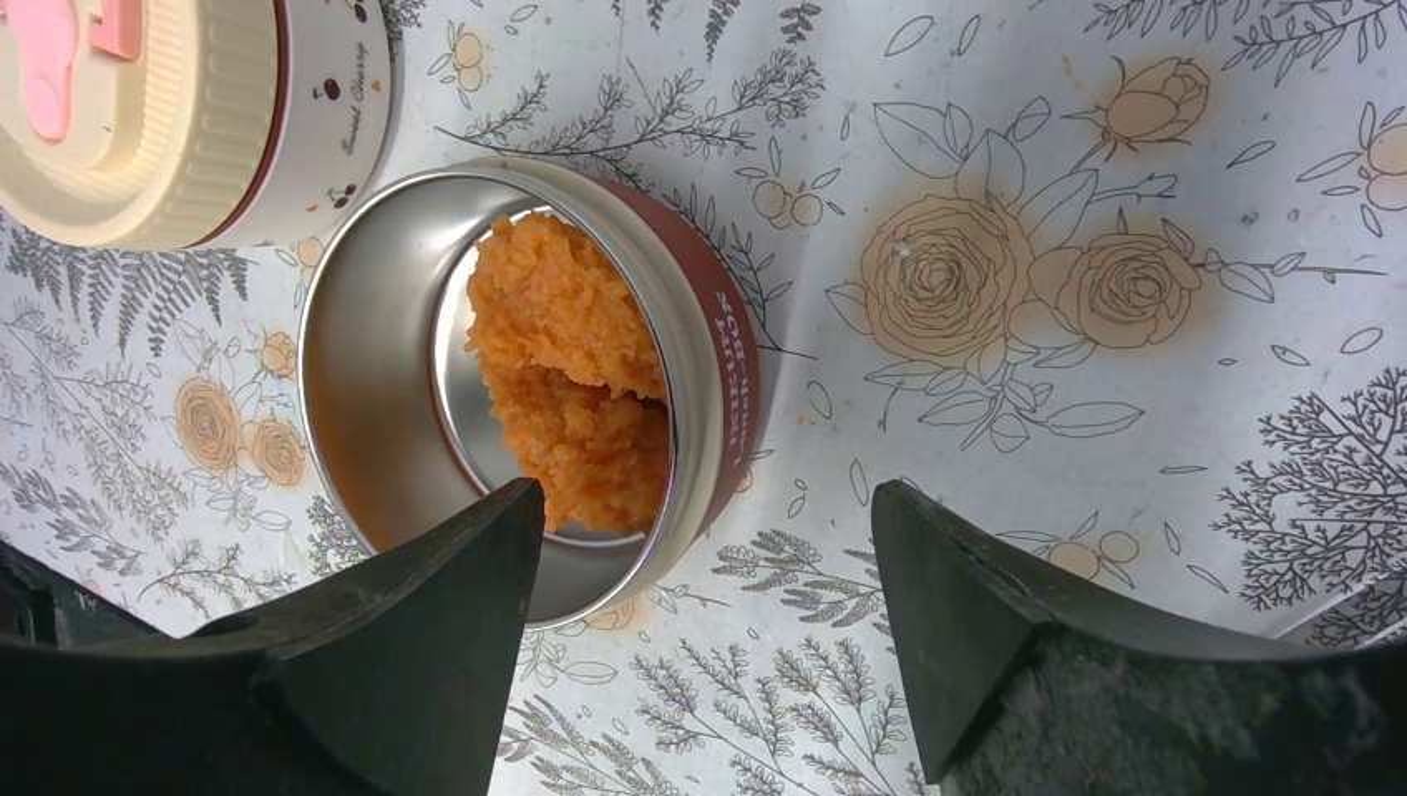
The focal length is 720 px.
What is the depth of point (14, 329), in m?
0.33
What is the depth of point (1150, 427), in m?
0.16
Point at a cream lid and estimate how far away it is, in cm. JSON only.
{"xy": [130, 174], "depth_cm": 18.9}
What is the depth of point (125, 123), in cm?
18.3
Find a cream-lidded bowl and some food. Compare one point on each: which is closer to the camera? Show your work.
Cream-lidded bowl: pixel (412, 456), depth ~ 21.4 cm
Food: pixel (559, 335), depth ~ 16.9 cm
Comparison: 16.9 < 21.4
Closer to the camera: food
